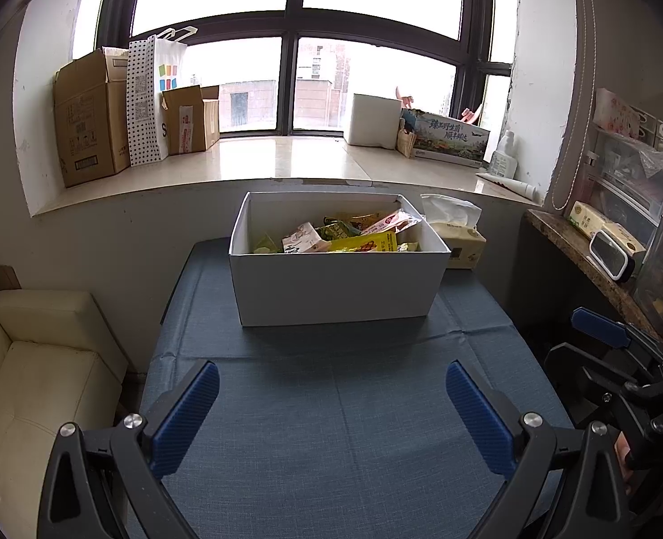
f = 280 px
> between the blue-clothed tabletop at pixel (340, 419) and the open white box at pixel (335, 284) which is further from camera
The more distant is the open white box.
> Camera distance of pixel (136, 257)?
Looks like 537 mm.
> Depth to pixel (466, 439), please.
It's 250 mm away.
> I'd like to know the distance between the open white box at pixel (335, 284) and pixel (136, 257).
It's about 507 mm.
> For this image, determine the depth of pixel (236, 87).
Approximately 825 mm.
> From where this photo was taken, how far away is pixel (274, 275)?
326 mm from the camera.
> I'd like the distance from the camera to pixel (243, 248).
It's about 399 mm away.
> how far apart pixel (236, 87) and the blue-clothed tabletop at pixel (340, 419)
Estimated: 1080 mm.
